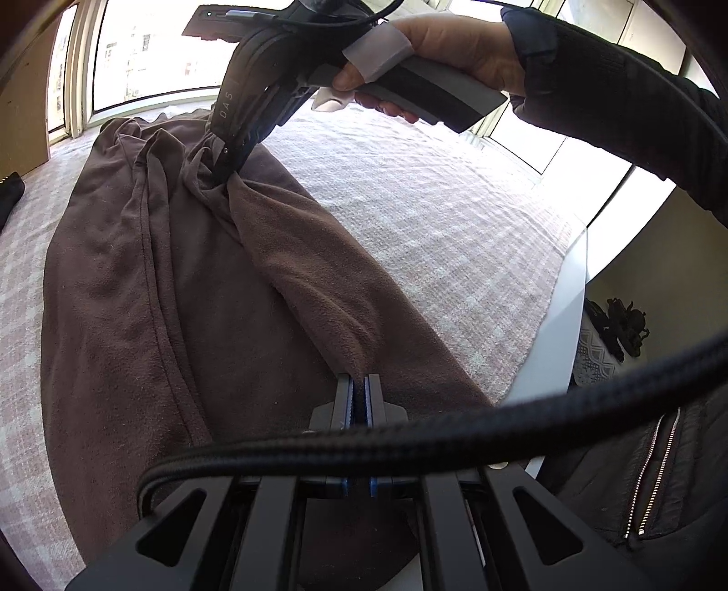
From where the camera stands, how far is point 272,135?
33.3cm

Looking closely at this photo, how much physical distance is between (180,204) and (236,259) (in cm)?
7.9

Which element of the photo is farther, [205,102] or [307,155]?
[205,102]

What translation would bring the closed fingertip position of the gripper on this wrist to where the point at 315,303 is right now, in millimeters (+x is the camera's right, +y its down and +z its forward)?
(-23, -36, 16)

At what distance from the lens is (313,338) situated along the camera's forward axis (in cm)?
14.4

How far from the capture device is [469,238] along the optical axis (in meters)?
0.303

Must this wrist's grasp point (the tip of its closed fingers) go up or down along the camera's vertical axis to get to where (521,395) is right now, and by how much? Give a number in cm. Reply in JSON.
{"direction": "down", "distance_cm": 3.5}

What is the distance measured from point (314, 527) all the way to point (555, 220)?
2.666 ft

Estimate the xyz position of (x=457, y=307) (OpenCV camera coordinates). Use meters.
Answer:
(0.079, 0.001, 0.217)

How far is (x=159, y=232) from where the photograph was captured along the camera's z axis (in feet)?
0.459

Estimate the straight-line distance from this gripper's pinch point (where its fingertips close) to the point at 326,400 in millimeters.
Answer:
20

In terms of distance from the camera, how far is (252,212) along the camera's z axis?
0.176 m

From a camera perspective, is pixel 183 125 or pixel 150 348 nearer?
pixel 150 348

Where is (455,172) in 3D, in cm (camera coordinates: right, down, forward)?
(18.1, -25.1, 46.3)

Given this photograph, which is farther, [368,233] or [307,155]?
[307,155]

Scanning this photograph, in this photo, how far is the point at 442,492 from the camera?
0.054 metres

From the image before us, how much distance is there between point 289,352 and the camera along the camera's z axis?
14.1 cm

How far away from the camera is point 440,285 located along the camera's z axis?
0.227 metres

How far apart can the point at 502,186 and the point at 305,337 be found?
61.6cm

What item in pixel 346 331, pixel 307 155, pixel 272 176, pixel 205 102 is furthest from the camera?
pixel 205 102

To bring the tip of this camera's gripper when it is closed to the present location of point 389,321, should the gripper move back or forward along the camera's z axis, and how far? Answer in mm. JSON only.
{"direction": "forward", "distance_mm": 31}

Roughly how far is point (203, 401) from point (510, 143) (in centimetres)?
158.4

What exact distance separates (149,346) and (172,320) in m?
0.021

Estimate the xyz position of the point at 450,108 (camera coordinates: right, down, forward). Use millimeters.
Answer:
(54, -117, 128)

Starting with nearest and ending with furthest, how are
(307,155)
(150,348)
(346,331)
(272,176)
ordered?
(150,348), (346,331), (272,176), (307,155)

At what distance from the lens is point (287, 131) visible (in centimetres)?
35.6

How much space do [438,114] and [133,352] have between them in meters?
0.204
